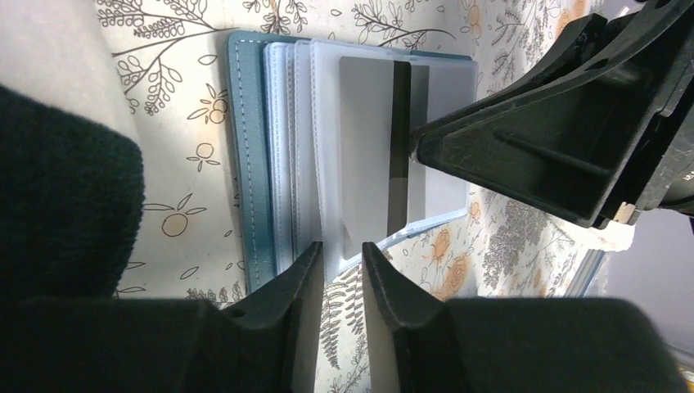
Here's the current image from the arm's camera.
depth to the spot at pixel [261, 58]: 12.4 centimeters
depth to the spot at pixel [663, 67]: 13.7 centimeters
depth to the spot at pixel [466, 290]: 28.0 centimeters
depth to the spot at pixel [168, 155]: 11.5 centimeters
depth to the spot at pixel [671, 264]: 56.9 centimeters
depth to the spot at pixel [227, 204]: 13.3 centimeters
